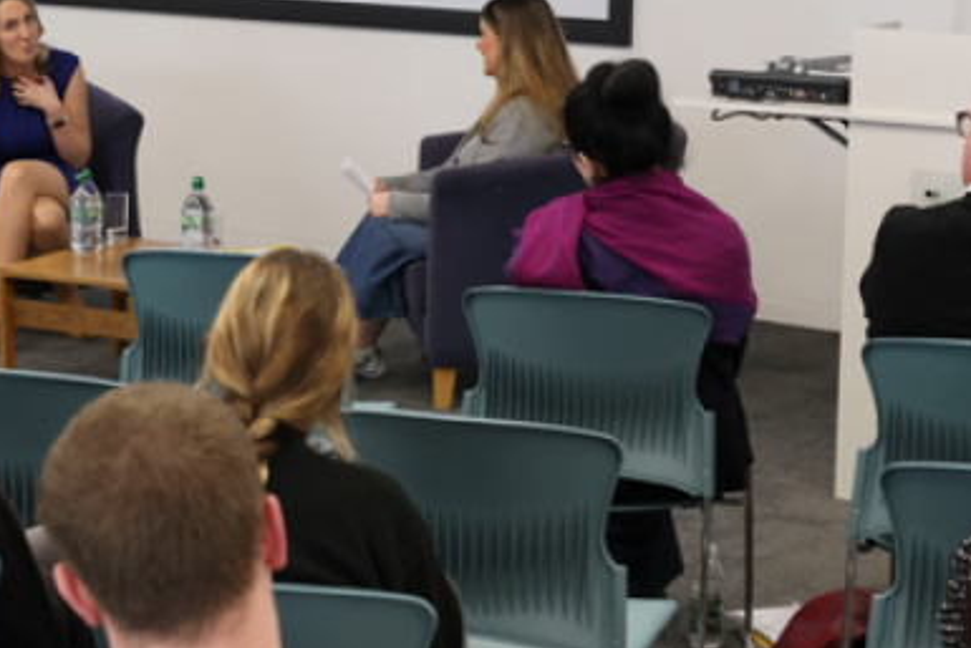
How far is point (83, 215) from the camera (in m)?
7.066
